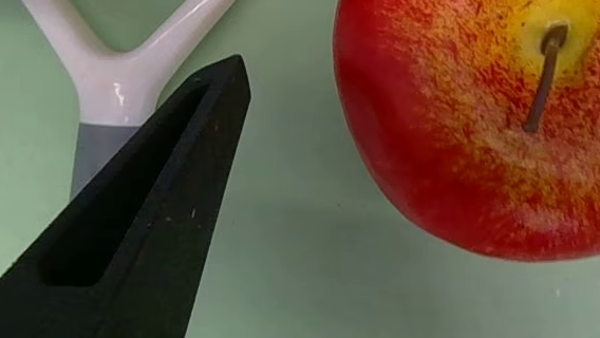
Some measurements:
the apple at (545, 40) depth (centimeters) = 10.8
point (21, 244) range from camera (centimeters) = 21.6
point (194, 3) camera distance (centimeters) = 18.4
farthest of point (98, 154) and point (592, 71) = point (98, 154)
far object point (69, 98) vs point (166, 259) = point (69, 98)
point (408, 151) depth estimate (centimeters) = 11.3
